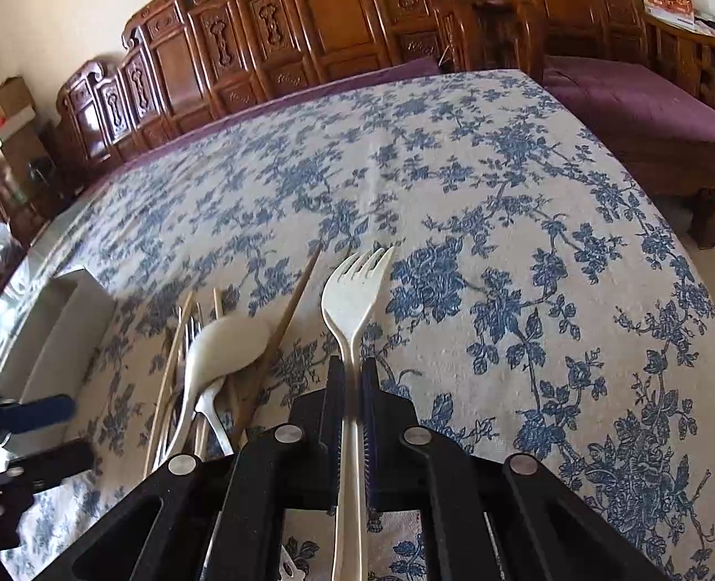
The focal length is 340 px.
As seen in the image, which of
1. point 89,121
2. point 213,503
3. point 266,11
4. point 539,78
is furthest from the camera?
point 89,121

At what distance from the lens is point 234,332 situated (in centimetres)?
20.0

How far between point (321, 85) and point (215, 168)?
0.774m

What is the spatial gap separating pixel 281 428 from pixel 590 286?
190 millimetres

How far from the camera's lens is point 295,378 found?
0.191 meters

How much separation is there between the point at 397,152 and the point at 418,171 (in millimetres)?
49

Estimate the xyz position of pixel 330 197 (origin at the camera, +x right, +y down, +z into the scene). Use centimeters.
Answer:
(-2.4, -8.6, 30.5)

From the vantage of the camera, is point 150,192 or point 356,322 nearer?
point 356,322

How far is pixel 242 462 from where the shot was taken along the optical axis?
6.7cm

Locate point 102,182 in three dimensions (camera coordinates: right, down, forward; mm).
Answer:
(-1294, -542, 1305)

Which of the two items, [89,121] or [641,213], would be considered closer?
[641,213]

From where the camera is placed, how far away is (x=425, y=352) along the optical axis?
0.180 metres

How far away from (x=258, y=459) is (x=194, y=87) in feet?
4.961

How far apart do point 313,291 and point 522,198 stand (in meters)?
0.176

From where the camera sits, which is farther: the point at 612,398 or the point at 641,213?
the point at 641,213

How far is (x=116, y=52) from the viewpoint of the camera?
40.08 inches

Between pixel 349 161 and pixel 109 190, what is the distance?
66.4 centimetres

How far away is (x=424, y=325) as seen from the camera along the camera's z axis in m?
0.192

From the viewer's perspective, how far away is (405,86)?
481 mm

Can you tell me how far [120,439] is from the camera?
0.189 meters

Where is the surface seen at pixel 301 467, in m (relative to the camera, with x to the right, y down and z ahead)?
(-0.013, 0.042, 0.073)

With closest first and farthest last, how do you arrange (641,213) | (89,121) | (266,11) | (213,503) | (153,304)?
(213,503), (641,213), (153,304), (266,11), (89,121)

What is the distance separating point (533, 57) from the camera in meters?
0.477
